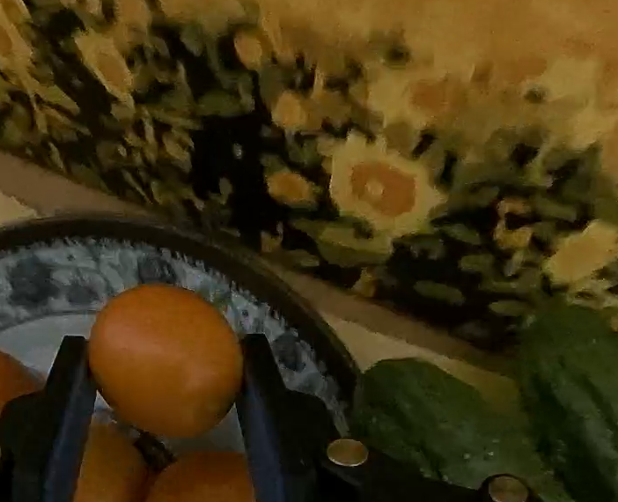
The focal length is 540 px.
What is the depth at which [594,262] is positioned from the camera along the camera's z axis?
0.383 feet

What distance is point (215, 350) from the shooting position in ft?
0.334

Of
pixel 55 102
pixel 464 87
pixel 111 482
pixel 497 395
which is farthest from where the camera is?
pixel 497 395

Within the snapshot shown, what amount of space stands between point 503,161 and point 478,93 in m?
0.017

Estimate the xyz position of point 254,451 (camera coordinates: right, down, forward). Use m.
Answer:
(-0.009, 0.037, 0.096)

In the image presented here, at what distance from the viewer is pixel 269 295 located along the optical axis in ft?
0.487

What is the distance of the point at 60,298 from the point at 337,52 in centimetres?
11.0

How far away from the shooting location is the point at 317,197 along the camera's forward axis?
13.6cm

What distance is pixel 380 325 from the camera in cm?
16.9

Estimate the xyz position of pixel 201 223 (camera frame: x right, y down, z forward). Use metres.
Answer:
(-0.034, -0.009, 0.168)

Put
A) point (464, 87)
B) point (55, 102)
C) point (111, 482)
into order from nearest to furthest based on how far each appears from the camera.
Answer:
1. point (464, 87)
2. point (111, 482)
3. point (55, 102)

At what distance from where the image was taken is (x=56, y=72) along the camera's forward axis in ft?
0.420

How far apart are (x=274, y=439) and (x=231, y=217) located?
3.37 inches

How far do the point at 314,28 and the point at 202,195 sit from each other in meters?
0.075

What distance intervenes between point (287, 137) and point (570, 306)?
8.7cm

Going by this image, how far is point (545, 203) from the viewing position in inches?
4.26

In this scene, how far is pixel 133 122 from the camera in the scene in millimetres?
136

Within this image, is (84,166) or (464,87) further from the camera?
(84,166)

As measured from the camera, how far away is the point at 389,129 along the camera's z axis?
0.354 ft

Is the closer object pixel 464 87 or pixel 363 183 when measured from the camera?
pixel 464 87

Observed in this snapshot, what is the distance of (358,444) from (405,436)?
26 mm

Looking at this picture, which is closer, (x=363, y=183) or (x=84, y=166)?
(x=363, y=183)

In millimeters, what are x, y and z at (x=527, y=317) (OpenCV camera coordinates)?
(63, 19, 145)
